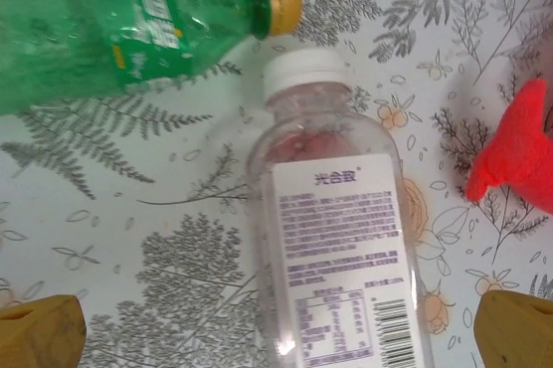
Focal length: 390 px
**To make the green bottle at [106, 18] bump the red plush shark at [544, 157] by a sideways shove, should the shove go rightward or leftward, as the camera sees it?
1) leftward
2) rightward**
2) rightward

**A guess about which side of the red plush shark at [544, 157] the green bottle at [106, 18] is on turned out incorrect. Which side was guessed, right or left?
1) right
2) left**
1) right

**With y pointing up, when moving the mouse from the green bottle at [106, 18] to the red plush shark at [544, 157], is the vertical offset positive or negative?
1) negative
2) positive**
1) negative

